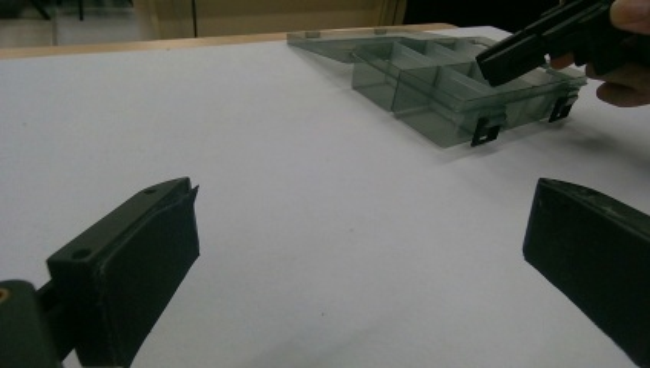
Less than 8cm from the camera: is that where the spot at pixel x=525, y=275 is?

No.

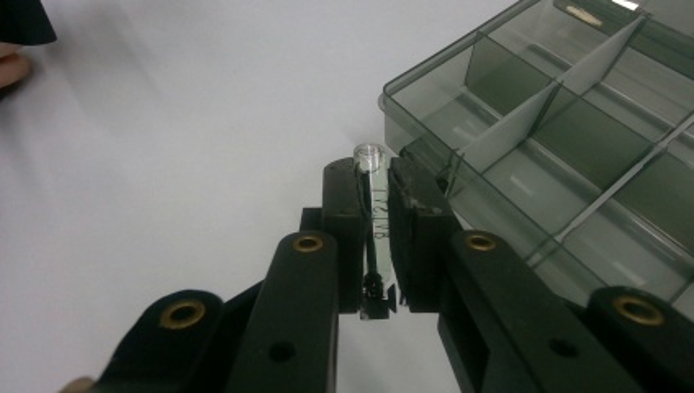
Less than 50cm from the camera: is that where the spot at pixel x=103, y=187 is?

Yes.

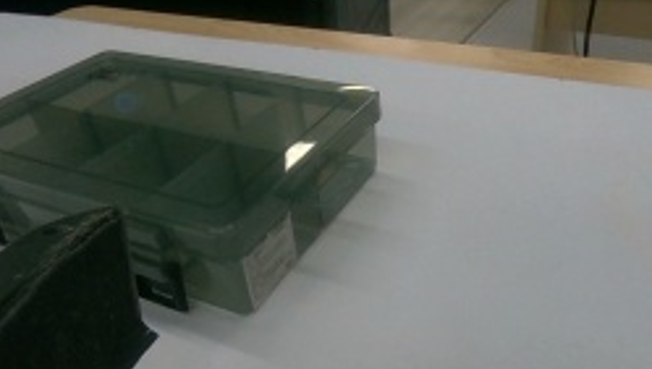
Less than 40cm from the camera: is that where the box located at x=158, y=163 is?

Yes.

